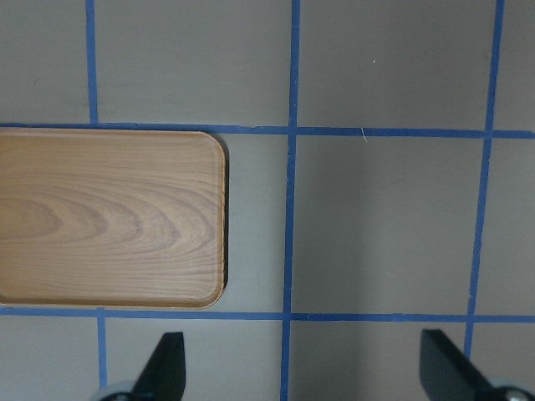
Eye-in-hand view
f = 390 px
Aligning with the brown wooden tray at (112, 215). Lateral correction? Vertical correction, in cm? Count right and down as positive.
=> [-21.3, -0.4]
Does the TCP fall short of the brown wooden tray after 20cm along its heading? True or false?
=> True.
